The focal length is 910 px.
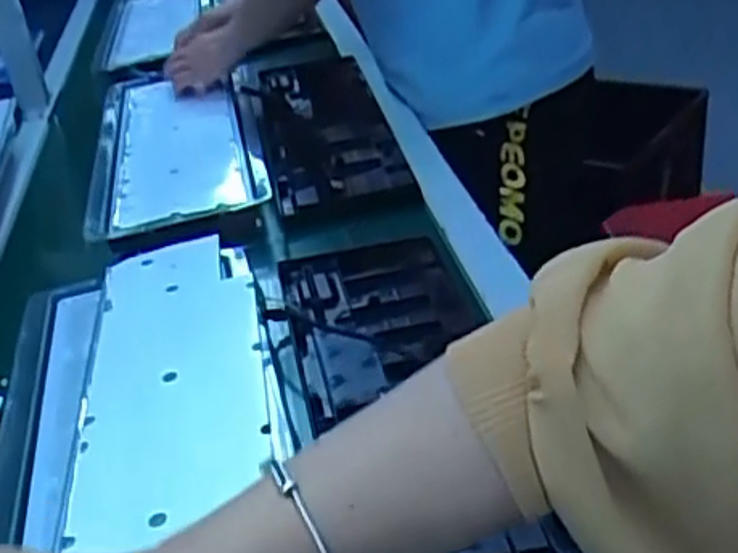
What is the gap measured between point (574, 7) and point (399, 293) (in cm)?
46.9

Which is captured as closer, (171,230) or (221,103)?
(171,230)

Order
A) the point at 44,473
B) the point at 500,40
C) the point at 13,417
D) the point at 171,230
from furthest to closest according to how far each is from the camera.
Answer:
the point at 500,40 → the point at 171,230 → the point at 13,417 → the point at 44,473

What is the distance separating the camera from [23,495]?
0.543m

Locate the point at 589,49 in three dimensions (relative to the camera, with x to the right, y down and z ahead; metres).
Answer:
(0.241, -0.249, 1.006)

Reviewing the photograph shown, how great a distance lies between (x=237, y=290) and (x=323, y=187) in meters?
0.202

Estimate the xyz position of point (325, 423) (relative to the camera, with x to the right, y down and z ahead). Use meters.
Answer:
(-0.028, 0.094, 0.580)

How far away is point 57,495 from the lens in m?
0.505

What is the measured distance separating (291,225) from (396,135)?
0.761 ft

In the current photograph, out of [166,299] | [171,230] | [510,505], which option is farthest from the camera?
[171,230]

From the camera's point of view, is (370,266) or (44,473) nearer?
(44,473)

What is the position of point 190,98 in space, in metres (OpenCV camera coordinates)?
(-0.215, -0.214, 1.085)

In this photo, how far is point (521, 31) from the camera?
0.954m

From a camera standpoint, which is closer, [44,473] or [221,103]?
[44,473]

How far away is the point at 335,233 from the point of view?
0.817 m

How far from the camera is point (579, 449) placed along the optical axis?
1.105ft

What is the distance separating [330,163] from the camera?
35.09 inches

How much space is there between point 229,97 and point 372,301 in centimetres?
50.0

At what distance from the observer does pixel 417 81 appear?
98.0cm

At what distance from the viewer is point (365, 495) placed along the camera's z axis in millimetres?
347

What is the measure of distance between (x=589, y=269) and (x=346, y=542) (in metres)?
0.141

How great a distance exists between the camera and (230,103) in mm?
1085

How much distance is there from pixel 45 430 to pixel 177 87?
24.78 inches
